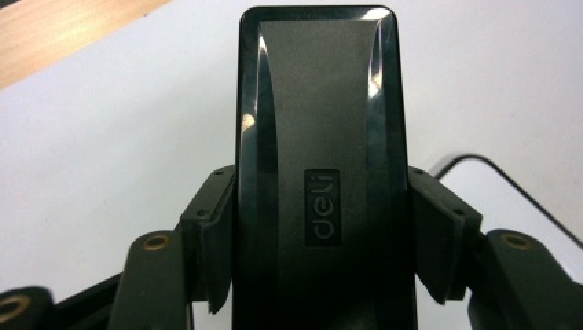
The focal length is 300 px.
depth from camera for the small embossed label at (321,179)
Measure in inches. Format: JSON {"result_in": 3.0}
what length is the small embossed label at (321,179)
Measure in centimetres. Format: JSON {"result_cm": 1.9}
